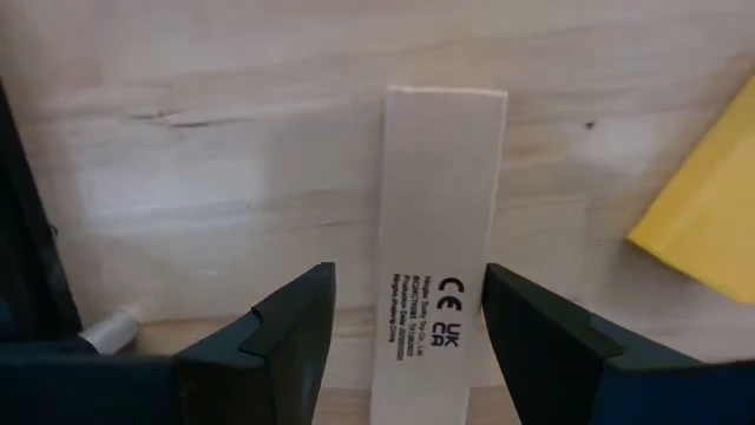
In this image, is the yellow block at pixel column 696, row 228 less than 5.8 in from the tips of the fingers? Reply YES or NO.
YES.
